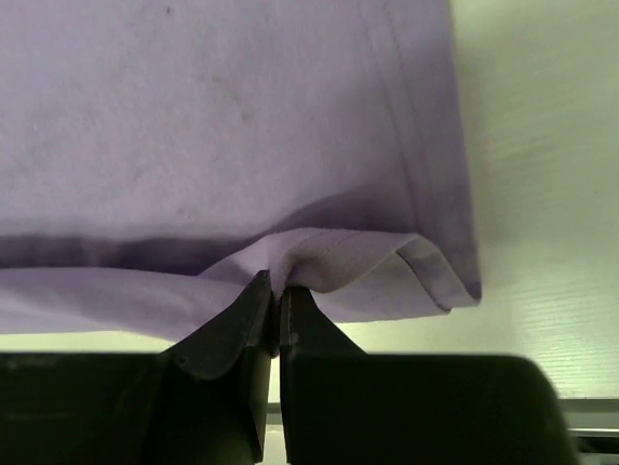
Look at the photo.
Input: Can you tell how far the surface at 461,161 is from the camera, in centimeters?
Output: Approximately 13.4 centimeters
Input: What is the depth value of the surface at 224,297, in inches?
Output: Approximately 7.5 inches
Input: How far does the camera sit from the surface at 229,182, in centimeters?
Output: Approximately 16.0 centimeters
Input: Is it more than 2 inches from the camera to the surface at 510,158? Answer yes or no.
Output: Yes
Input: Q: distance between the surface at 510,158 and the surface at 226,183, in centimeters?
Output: Approximately 9.8 centimeters
